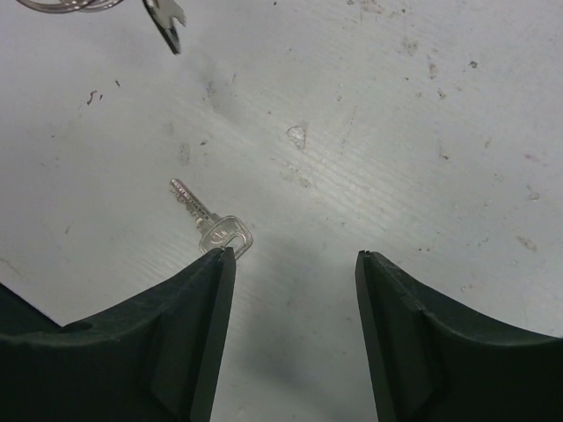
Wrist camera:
1. How far off is the point at 515,272 from whoever took this picture in centimetres?
around 17.3 cm
2. Determine whether the point at 391,48 is located at a distance greater than 46 cm from the camera. (Y/N)
N
3. Estimate the true distance between the point at 537,200 and the point at 515,272. (Unit: centimetres)
around 3.6 cm
